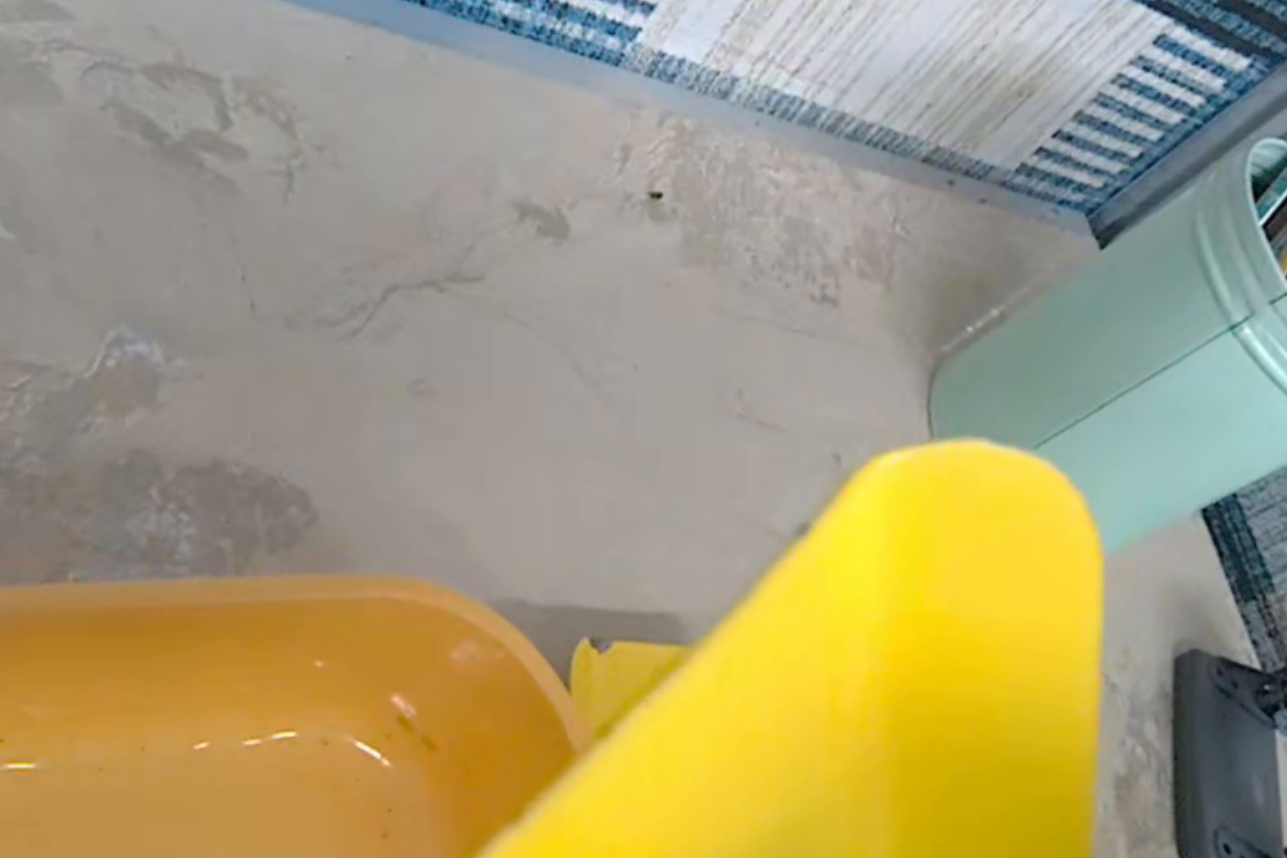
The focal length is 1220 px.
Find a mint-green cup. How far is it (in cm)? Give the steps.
Pixel: (1164, 373)
Opposite edges: (1096, 260), (1254, 481)
Size in pixels = √((1254 − 1096)² + (481 − 260)²) = 272 px
True size ≈ 9.7 cm
Depth = focal length × true size / size in pixels = 1220 × 9.7 / 272 = 43.5 cm
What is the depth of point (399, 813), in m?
0.314
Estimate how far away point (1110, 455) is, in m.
0.471
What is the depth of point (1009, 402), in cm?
50.3
